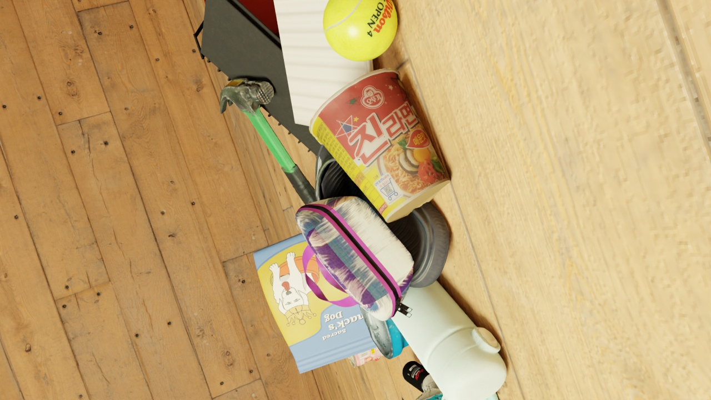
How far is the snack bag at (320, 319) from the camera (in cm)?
81.3
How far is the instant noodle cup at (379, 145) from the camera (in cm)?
46.4
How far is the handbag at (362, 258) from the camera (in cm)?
52.4
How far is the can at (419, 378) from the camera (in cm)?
69.3
